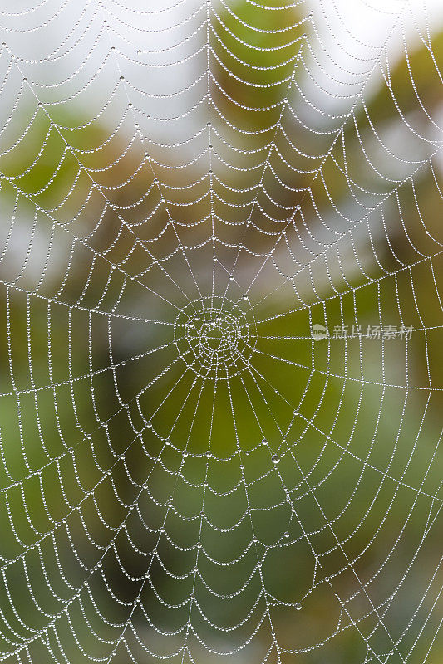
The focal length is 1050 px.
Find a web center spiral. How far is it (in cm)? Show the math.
Pixel: (215, 337)
Opposite edges: (191, 302), (239, 373)
Span in pixels = sqrt((239 - 191)^2 + (373 - 302)^2) = 86 px
Physical span ≈ 3.1 cm
Depth = focal length * physical span / span in pixels = 1050 * 3.1 / 86 = 37.8 cm
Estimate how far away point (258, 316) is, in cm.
35.9
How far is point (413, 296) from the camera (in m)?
0.36
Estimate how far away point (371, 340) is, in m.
0.36
